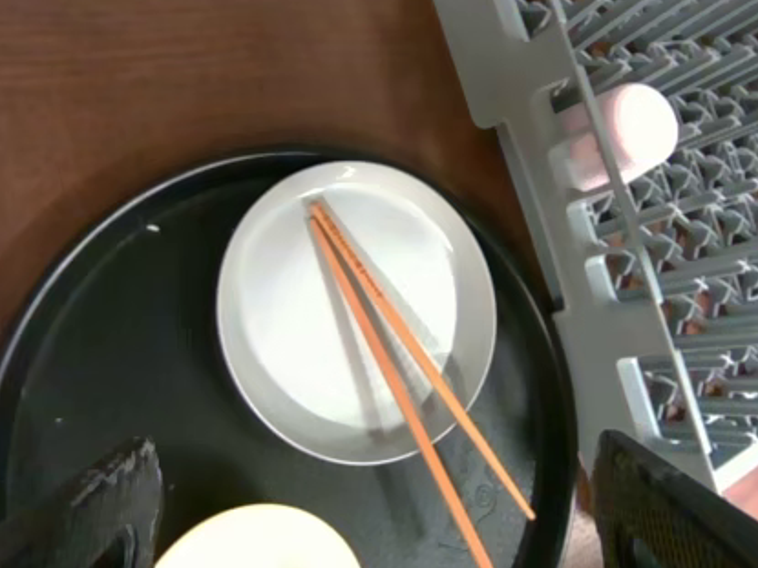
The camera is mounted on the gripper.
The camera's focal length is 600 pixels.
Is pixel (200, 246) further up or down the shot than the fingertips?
up
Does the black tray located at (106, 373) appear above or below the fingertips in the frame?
above
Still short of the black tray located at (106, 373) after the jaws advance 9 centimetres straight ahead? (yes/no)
yes
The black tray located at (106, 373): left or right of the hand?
left
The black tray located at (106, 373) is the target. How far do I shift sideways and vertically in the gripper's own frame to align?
left: 14.7 centimetres; down: 12.4 centimetres
